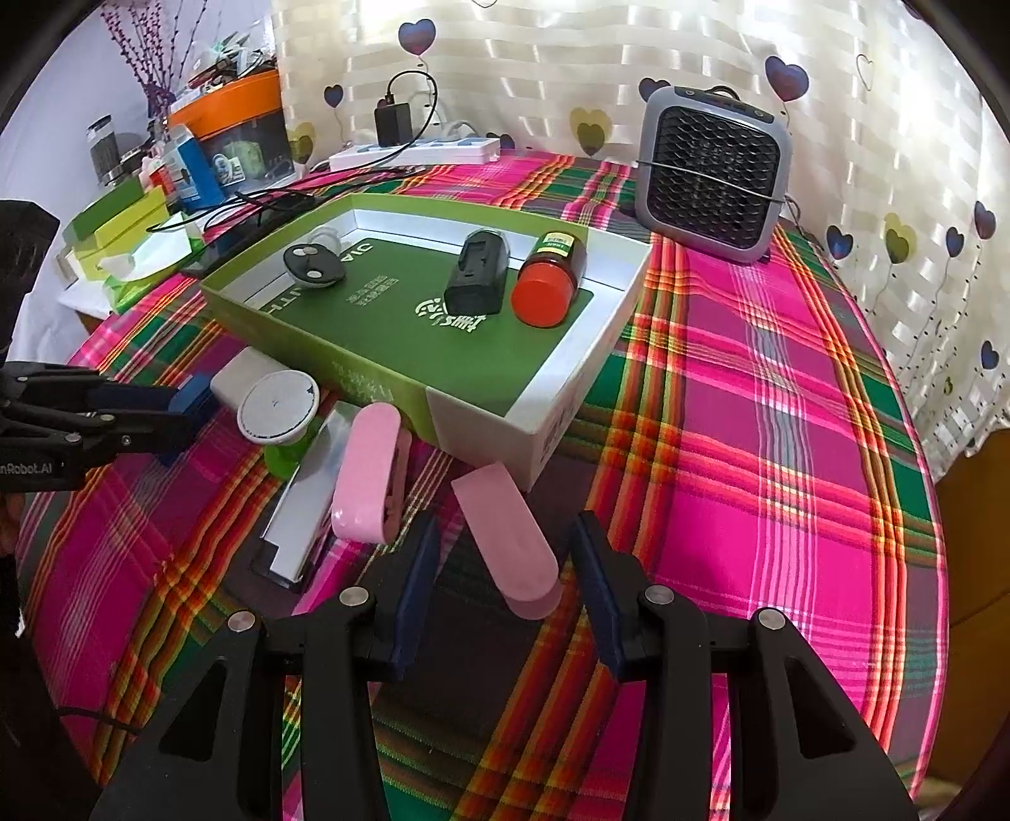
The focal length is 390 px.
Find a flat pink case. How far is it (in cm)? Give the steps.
Position in the image: (508, 545)
Opposite edges: (482, 557), (539, 528)
Size in pixels = √((539 - 482)² + (557 - 528)²) = 64 px
True size ≈ 1.8 cm
Distance = focal length · true size / size in pixels = 390 · 1.8 / 64 = 11.0 cm
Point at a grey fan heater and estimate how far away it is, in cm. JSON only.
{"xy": [717, 170], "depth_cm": 20.3}
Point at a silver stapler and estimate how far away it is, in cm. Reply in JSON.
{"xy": [302, 504], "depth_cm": 12.2}
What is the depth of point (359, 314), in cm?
20.2
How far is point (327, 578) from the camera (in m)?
0.116
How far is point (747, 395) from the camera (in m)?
0.163
